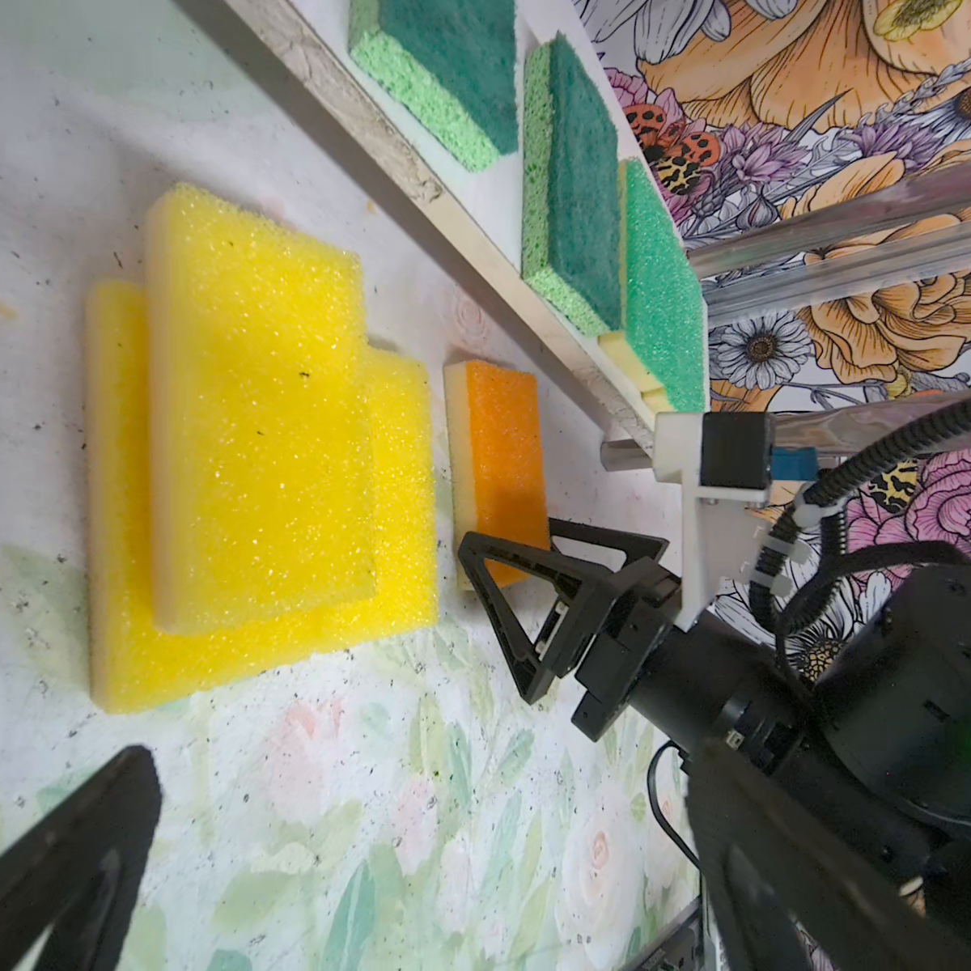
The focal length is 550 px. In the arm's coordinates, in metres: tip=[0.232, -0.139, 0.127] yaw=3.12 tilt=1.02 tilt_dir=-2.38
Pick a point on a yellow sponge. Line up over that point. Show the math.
Yellow sponge: pixel (260, 507)
Going straight down, the gripper lands at: (162, 702)
Gap right in the image ≈ 0.014 m
Gap up in the image ≈ 0.051 m
Image right, in the arm's axes = (cos(yaw), sin(yaw)) = (cos(3.12), sin(3.12)) = (-1.000, 0.022)
Image up, in the arm's axes = (-sin(yaw), cos(yaw)) = (-0.022, -1.000)
Move = gap right × image right + gap up × image up = 0.014 × (-1.000, 0.022) + 0.051 × (-0.022, -1.000) = (-0.015, -0.051) m
New position = tip + move = (0.232, -0.139) + (-0.015, -0.051) = (0.217, -0.190) m
Distance to move = √((-0.015)² + (-0.051)²) = 0.053 m
Already lined up (within 0.02 m)? 0.053 ≥ 0.02, so no
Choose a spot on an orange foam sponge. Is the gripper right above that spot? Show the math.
Orange foam sponge: pixel (492, 396)
Going straight down, the gripper lands at: (162, 702)
Gap right in the image ≈ 0.169 m
Gap up in the image ≈ 0.124 m
Image right, in the arm's axes = (cos(yaw), sin(yaw)) = (cos(3.12), sin(3.12)) = (-1.000, 0.022)
Image up, in the arm's axes = (-sin(yaw), cos(yaw)) = (-0.022, -1.000)
Move = gap right × image right + gap up × image up = 0.169 × (-1.000, 0.022) + 0.124 × (-0.022, -1.000) = (-0.172, -0.120) m
New position = tip + move = (0.232, -0.139) + (-0.172, -0.120) = (0.060, -0.259) m
Distance to move = √((-0.172)² + (-0.120)²) = 0.210 m
Lined up (within 0.02 m)? 0.210 ≥ 0.02, so no
